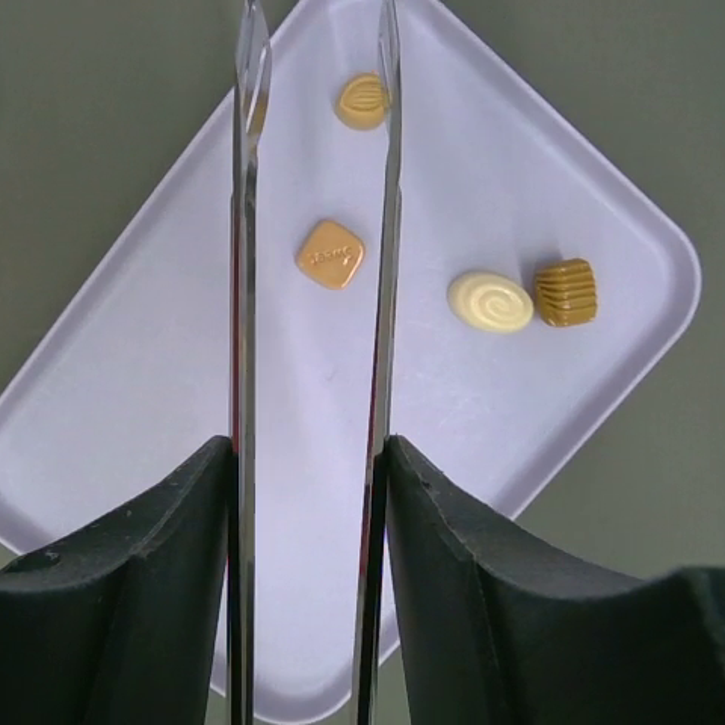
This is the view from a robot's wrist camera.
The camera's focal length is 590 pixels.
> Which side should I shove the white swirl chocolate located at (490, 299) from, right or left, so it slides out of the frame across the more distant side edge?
right
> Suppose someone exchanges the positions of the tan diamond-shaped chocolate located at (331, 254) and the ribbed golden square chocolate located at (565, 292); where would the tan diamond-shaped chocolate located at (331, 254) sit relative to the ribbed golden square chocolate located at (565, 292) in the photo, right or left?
right
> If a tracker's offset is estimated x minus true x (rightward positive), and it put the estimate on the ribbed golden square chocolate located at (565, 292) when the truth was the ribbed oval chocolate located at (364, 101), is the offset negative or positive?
positive
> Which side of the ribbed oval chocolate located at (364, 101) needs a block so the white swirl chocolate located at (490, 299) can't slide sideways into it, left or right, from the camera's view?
right
